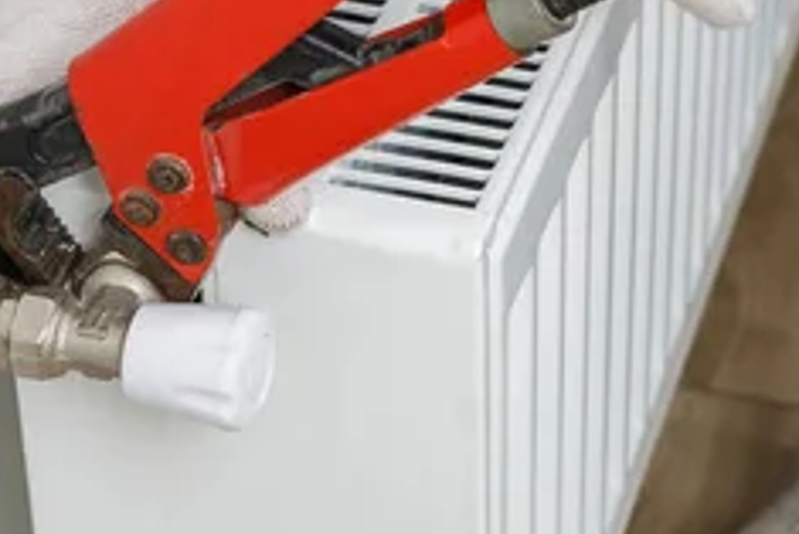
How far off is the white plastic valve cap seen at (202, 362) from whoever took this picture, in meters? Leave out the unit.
1.27

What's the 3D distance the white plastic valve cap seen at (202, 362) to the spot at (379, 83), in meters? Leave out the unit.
0.11

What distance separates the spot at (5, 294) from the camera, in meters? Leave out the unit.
1.29

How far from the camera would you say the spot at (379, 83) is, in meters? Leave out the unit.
1.25

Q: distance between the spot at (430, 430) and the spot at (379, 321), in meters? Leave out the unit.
0.05

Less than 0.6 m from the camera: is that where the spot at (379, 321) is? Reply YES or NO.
NO

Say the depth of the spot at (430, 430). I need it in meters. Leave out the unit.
1.34

